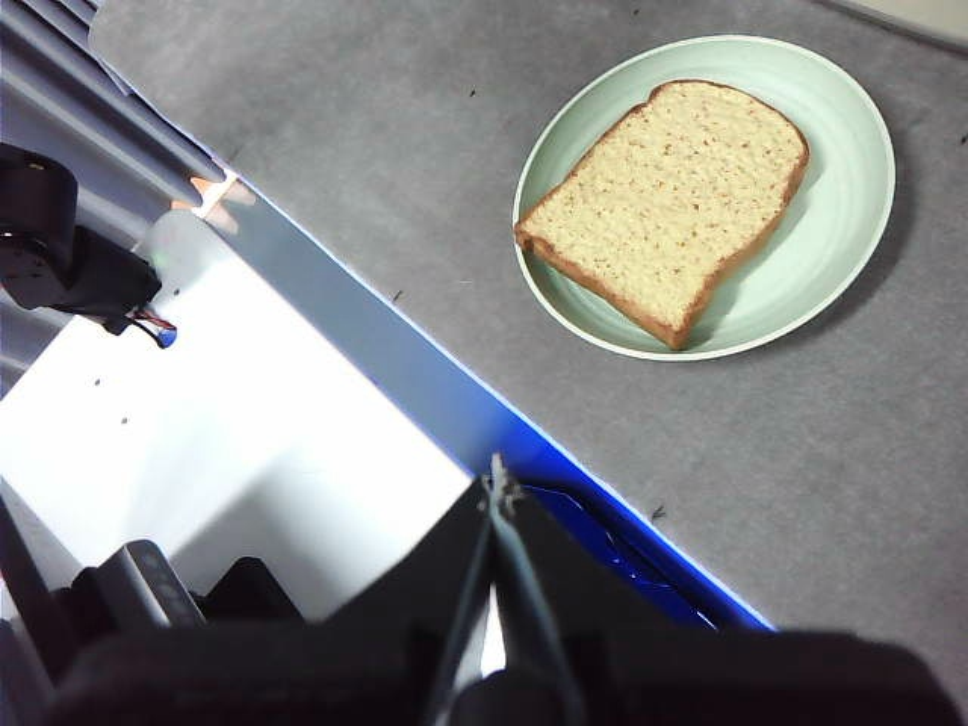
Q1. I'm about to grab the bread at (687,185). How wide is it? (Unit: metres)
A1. ~0.140 metres.

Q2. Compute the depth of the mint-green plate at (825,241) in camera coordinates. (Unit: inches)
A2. ~13.9 inches.

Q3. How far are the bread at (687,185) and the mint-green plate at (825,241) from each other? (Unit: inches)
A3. ~3.0 inches.

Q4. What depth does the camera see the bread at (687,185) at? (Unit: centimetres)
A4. ~36.9 centimetres.

